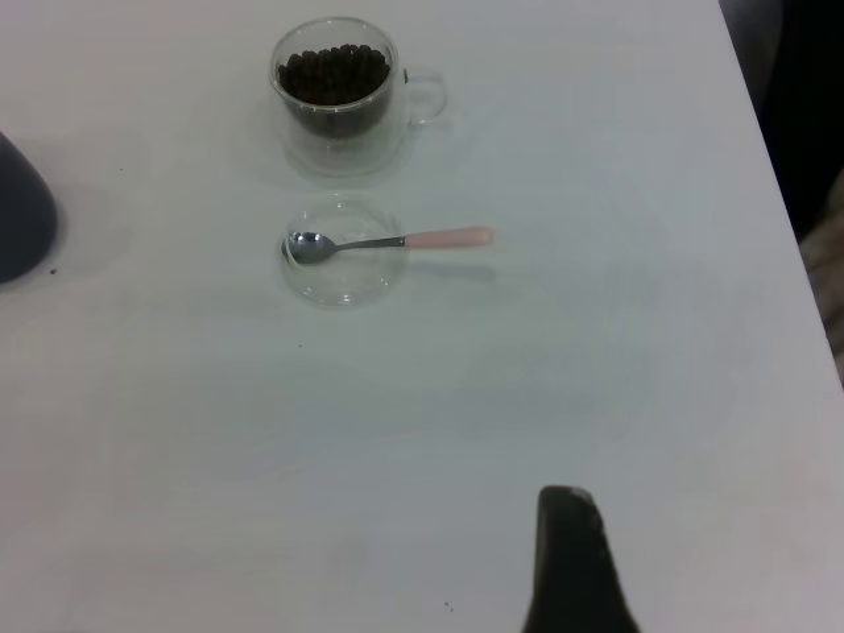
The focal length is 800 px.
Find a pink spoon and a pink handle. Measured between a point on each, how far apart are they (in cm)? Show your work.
Pink spoon: at (309, 247), depth ≈ 55.4 cm
Pink handle: at (476, 236), depth ≈ 50.3 cm
Offset in the image plane ≈ 11.2 cm
Depth offset = 55.4 − 50.3 = 5.1 cm
Straight-line distance = √(offset in the image plane² + depth offset²) = √(11.2² + 5.1²) = 12.3 cm
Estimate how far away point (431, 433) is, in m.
0.49
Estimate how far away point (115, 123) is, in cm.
62.1
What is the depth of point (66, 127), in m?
0.62
